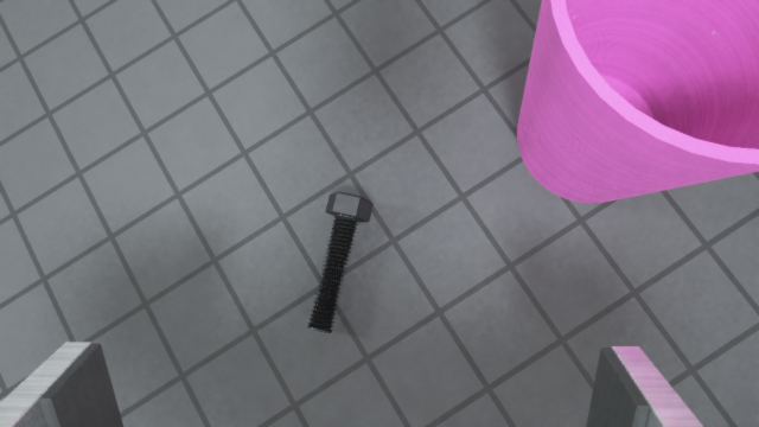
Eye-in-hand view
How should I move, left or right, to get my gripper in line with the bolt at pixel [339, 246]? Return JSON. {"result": "left"}
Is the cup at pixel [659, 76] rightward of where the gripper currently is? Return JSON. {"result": true}
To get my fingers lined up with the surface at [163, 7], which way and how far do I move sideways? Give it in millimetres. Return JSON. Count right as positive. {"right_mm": -98}
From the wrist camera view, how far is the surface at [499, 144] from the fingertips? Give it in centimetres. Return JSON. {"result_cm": 13.0}
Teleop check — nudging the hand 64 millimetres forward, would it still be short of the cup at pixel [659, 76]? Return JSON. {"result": true}
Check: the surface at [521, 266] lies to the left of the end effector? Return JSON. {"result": false}
